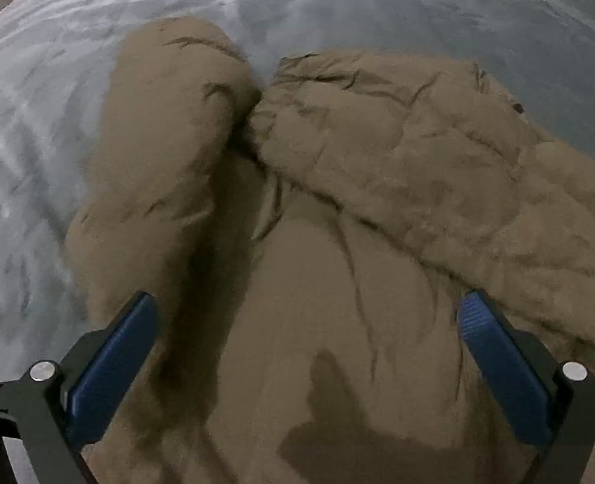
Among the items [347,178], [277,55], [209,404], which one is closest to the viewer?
[209,404]

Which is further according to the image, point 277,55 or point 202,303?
point 277,55

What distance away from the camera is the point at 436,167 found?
214 millimetres

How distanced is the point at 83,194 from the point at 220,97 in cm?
12.8

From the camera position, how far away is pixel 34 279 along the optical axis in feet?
0.668

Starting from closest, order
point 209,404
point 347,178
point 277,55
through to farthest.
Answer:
1. point 209,404
2. point 347,178
3. point 277,55

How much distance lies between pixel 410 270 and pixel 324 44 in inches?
10.91

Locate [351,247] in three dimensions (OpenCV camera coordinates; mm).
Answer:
(33, 4, 225)

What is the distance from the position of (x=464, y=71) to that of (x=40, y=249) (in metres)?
0.357

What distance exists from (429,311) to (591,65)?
545 mm

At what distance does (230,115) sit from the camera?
23.3 cm

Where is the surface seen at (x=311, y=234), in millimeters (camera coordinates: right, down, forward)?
(9, -5, 232)

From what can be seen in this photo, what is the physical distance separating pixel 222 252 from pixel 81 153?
0.515 feet

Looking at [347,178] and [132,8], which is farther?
[132,8]

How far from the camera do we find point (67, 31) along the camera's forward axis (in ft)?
1.149

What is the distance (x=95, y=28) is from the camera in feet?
1.161

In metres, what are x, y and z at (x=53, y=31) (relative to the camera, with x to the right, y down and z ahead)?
(-0.335, -0.268, 0.352)

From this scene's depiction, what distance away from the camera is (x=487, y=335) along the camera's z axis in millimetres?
94

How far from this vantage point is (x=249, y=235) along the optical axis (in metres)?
0.233

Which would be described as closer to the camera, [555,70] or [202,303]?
[202,303]

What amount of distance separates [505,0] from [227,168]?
0.621 meters

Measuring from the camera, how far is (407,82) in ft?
0.784

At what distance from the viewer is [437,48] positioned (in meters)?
0.372
